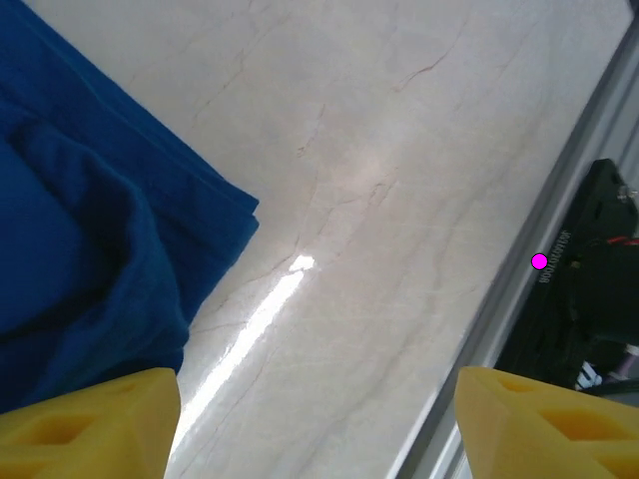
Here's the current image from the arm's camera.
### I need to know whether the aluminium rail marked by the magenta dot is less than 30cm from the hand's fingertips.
Yes.

